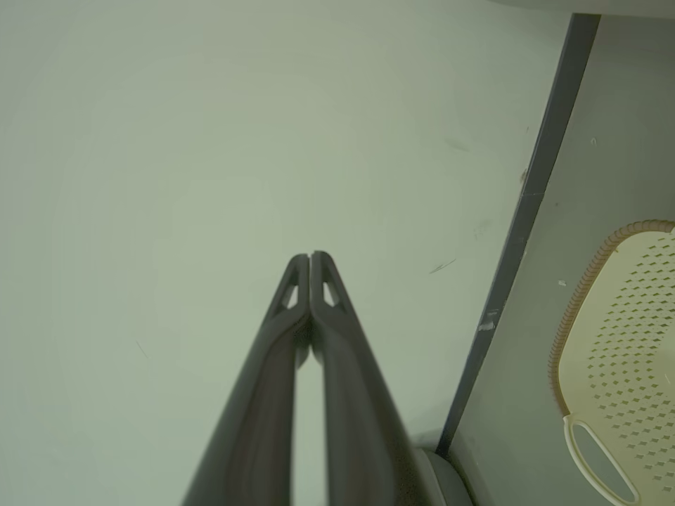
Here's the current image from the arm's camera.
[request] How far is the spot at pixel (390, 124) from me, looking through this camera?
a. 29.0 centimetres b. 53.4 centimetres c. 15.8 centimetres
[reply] b
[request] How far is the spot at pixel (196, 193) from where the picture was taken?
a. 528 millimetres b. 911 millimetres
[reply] a
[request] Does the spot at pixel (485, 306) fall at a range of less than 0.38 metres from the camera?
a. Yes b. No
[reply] b
